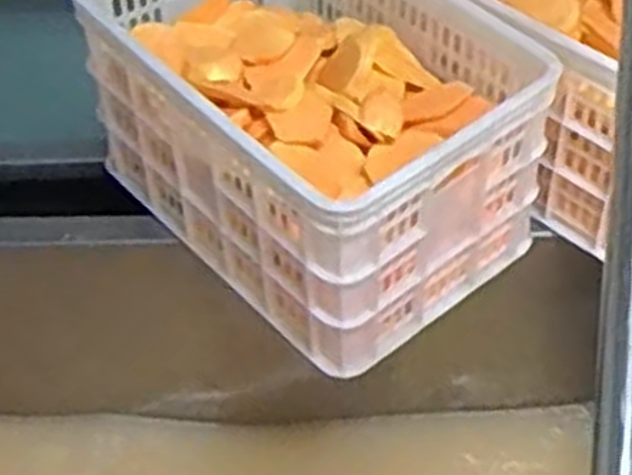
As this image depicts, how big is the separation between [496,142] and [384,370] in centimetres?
54.5

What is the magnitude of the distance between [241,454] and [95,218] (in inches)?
16.23

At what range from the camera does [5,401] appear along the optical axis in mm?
1533

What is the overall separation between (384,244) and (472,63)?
1.043ft

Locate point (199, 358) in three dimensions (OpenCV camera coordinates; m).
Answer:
(-0.173, 0.182, 1.563)

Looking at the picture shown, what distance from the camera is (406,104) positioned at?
123.5cm

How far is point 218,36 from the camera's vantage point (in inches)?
51.50

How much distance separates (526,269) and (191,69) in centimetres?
55.5

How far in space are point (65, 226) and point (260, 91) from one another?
0.33 m

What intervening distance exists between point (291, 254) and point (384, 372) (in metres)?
0.48

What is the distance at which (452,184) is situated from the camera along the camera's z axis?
107.1cm

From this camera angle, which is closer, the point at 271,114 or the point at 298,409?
the point at 271,114

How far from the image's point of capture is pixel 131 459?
1488 mm

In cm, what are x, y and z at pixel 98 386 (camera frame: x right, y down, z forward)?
(-31.9, 22.0, 154.0)

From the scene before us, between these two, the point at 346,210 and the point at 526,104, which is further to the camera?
the point at 526,104

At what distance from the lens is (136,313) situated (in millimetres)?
1453

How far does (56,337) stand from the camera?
4.789 feet

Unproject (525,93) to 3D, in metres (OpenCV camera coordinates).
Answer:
(0.222, -0.152, 1.066)

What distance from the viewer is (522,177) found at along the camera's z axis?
1170 mm

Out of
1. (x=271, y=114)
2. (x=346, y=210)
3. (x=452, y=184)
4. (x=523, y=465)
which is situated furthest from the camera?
(x=523, y=465)

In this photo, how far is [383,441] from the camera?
151.4 cm

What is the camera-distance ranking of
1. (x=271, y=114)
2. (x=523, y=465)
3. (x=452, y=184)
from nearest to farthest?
(x=452, y=184) → (x=271, y=114) → (x=523, y=465)

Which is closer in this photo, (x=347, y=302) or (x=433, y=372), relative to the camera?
(x=347, y=302)
